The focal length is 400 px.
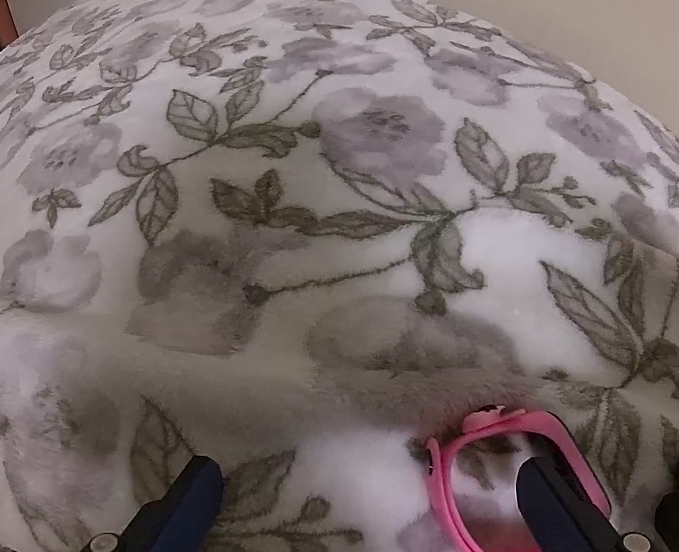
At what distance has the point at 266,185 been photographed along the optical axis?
6.49 inches

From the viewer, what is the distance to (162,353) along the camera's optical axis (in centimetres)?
11.8

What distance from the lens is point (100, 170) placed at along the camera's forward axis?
0.567ft

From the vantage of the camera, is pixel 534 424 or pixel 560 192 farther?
pixel 560 192

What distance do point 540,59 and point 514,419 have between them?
269 mm

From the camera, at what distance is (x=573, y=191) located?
0.174m

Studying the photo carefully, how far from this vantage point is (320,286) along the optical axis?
14.2cm

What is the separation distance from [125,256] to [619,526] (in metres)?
0.220

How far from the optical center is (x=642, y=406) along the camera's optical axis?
0.387ft

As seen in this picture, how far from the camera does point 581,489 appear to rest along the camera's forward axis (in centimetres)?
9.3

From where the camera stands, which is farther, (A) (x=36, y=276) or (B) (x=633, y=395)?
(A) (x=36, y=276)

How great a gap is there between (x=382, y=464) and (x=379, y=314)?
5.1cm

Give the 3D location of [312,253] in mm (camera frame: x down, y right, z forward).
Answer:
(-8, -10, 148)

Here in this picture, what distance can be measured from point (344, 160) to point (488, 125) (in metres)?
0.084

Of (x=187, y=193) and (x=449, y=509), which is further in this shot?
(x=187, y=193)

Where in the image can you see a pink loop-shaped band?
(499, 491)

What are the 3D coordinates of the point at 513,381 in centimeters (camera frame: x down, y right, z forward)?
(3.3, 5.7, 11.9)

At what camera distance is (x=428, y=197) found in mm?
164

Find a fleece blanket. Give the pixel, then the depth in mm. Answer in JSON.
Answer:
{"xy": [303, 198], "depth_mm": 162}
